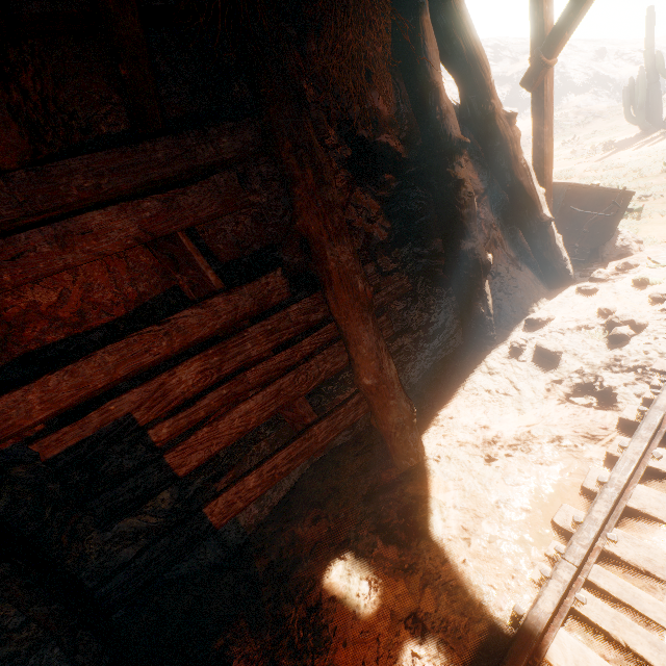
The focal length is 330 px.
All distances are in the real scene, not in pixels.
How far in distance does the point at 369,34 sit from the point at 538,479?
3389mm

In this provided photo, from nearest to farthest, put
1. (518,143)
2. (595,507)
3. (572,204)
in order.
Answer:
(595,507), (518,143), (572,204)

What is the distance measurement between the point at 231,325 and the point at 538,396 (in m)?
3.25

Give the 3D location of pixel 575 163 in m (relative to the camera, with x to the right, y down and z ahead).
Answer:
(12.15, -8.46, 16.66)

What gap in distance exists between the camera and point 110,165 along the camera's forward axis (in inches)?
74.1

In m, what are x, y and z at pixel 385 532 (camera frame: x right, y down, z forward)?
(0.42, 1.61, 2.68)

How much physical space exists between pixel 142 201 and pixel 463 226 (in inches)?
122

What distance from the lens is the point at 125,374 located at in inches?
80.5

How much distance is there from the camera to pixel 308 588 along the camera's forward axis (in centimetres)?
262

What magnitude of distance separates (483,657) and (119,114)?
391 cm

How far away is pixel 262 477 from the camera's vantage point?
264cm

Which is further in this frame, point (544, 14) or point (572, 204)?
point (572, 204)

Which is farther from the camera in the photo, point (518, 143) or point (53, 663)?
point (518, 143)

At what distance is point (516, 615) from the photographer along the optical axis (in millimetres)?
2004

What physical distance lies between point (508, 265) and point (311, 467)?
3737 mm

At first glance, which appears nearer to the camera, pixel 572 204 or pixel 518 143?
pixel 518 143

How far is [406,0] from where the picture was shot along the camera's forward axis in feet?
9.72

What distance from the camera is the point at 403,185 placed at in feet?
11.7

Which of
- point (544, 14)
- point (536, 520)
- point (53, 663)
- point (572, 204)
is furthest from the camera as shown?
point (572, 204)

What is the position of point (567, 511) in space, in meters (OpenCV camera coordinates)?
(1.69, 1.29, 2.40)

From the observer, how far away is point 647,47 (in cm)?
1692

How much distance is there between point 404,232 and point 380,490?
9.02 ft

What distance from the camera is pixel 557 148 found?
83.4 feet
